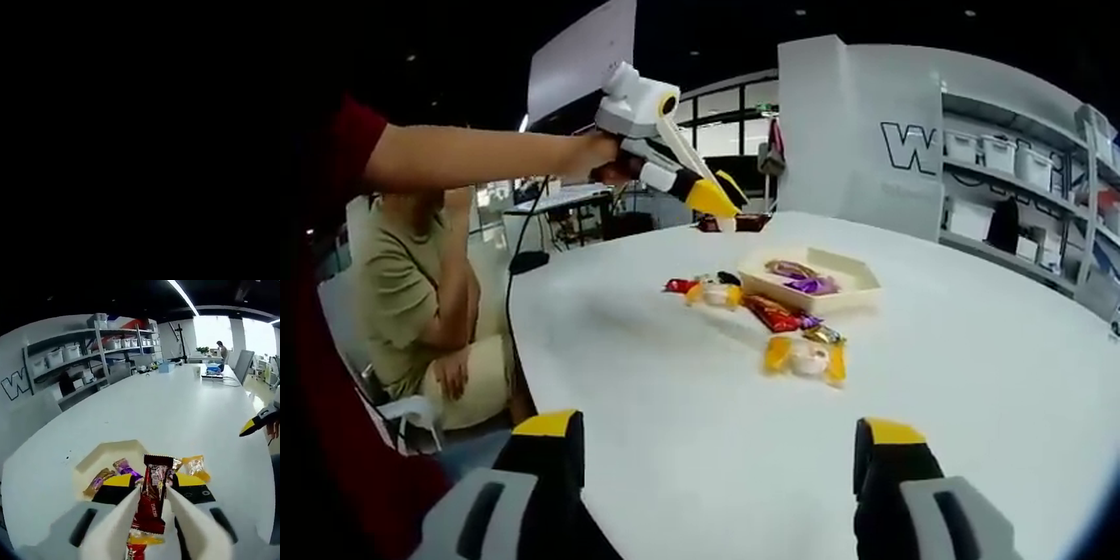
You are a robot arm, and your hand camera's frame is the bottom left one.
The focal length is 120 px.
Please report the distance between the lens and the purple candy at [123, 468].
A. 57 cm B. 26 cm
B. 26 cm
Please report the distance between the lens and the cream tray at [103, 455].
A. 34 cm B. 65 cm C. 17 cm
A. 34 cm
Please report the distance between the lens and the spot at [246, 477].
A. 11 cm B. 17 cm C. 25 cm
B. 17 cm
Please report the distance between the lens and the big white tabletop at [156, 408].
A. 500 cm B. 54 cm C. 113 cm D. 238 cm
B. 54 cm
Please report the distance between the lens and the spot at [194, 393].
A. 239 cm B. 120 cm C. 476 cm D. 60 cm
D. 60 cm
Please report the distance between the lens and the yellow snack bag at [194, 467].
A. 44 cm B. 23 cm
B. 23 cm
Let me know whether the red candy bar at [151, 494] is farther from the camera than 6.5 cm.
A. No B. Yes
B. Yes
